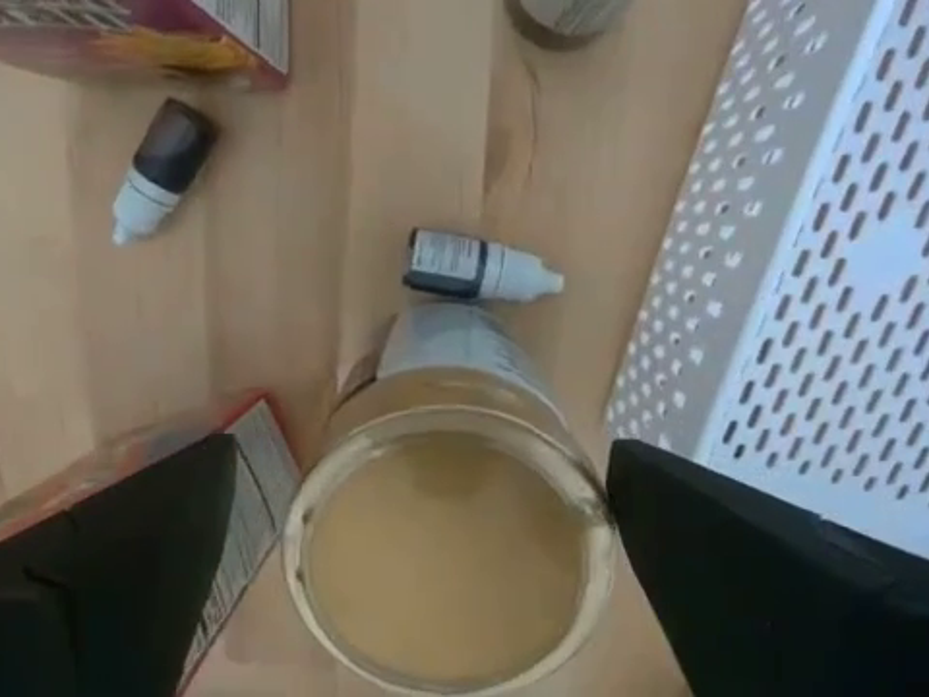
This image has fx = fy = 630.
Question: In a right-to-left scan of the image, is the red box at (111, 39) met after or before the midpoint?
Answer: after

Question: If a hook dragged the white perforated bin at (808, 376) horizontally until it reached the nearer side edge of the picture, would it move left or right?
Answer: right

